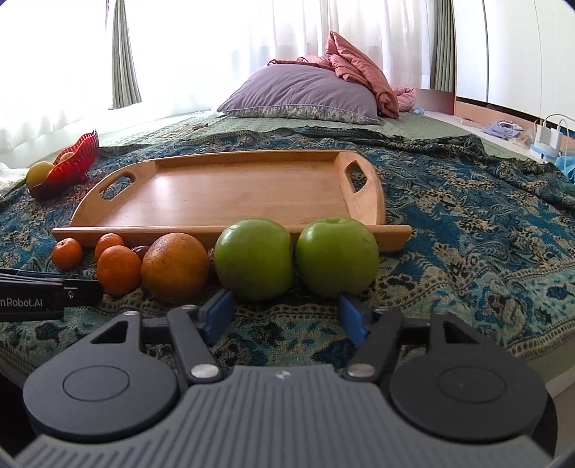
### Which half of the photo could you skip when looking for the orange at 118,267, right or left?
Right.

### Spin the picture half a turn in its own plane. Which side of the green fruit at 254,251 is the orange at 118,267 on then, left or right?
Right.

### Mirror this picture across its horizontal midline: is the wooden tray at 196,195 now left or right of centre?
Left.

